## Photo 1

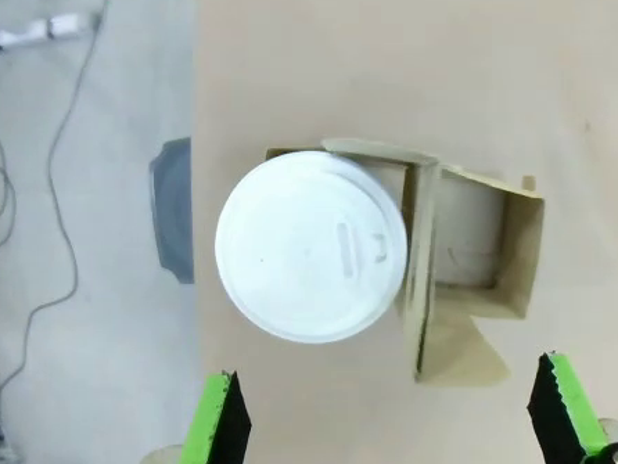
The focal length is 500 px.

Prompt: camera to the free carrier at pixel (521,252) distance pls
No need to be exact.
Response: 0.33 m.

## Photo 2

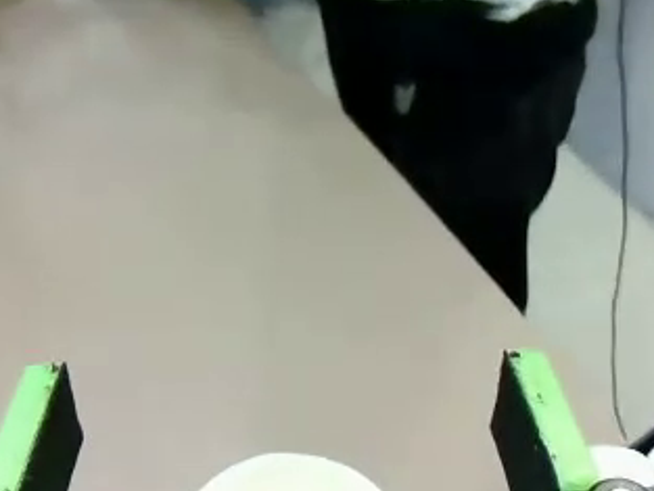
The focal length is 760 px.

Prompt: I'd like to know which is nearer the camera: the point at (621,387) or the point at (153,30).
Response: The point at (153,30).

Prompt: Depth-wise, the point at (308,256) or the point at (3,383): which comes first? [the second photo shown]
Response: The point at (3,383).

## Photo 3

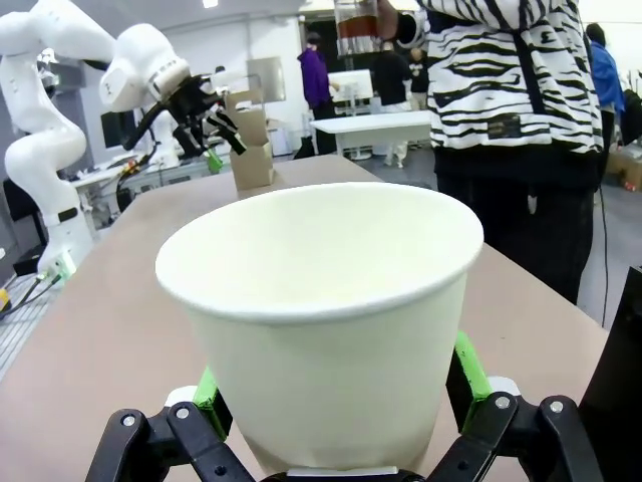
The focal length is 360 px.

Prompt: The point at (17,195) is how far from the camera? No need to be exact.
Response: 2.01 m.

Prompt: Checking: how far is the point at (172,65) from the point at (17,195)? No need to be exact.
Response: 2.48 m.

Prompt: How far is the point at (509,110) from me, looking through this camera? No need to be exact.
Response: 0.47 m.

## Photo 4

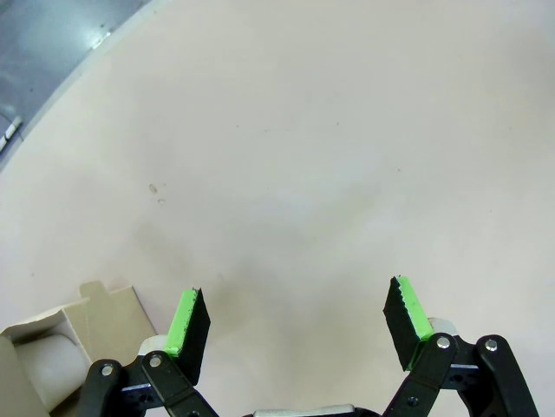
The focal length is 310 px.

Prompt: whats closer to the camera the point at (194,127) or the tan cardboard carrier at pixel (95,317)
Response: The tan cardboard carrier at pixel (95,317).

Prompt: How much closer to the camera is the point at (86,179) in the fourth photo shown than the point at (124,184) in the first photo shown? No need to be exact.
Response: 1.06 m.

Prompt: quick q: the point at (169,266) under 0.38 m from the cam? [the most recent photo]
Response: Yes.

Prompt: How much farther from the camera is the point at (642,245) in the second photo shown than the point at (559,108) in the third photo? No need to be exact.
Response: 1.43 m.

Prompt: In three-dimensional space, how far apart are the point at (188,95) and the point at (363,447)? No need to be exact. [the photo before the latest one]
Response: 0.62 m.

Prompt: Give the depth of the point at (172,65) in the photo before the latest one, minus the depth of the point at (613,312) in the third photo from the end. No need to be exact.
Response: -1.15 m.

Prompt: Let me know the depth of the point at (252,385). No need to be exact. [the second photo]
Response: 0.49 m.

